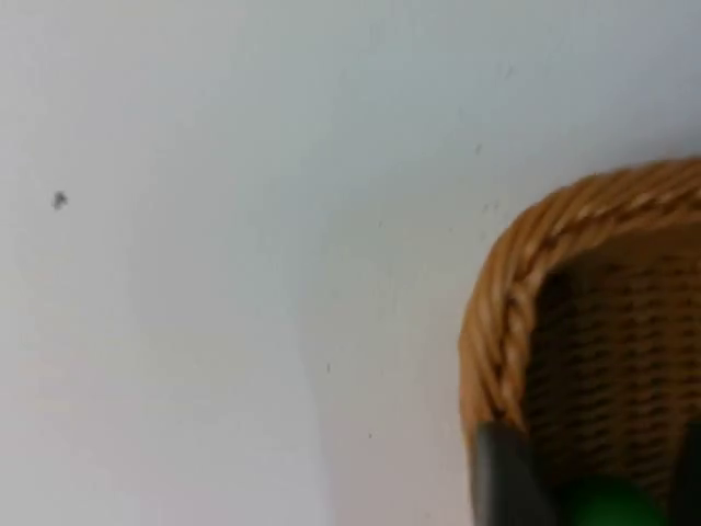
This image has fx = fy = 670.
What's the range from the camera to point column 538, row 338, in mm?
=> 229 millimetres
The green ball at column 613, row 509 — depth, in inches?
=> 9 inches
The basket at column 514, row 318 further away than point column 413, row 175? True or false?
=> false
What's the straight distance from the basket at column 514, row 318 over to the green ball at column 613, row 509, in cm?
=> 8 centimetres
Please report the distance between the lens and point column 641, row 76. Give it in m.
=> 0.25 metres
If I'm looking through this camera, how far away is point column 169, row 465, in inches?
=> 9 inches
